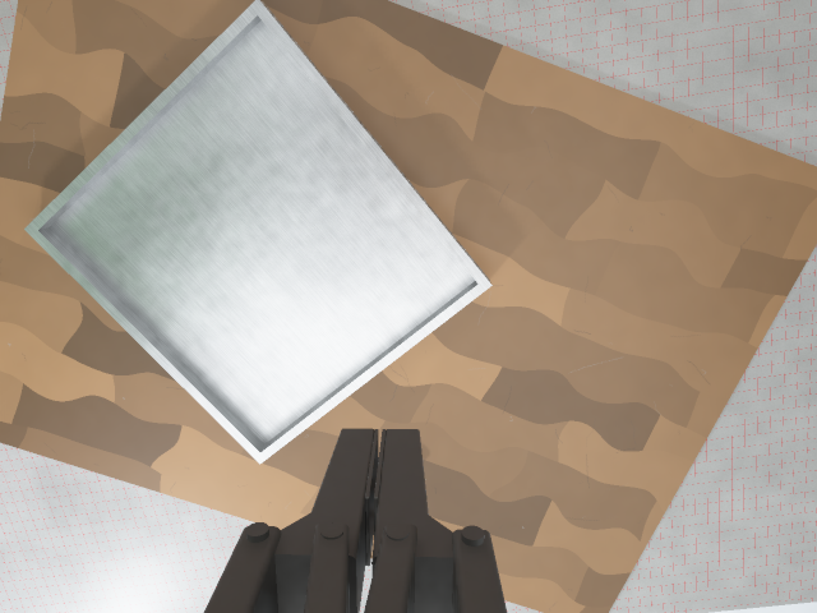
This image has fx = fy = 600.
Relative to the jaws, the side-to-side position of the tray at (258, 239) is 0.10 meters to the left.
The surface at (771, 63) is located 0.36 meters from the end effector's fingertips.
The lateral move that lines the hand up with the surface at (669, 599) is 0.21 meters to the right.
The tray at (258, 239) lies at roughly 0.40 meters from the camera.
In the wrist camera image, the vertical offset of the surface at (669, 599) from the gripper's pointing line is 0.27 meters down.
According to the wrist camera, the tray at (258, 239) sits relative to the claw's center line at 0.02 meters up.
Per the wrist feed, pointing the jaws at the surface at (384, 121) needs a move up.
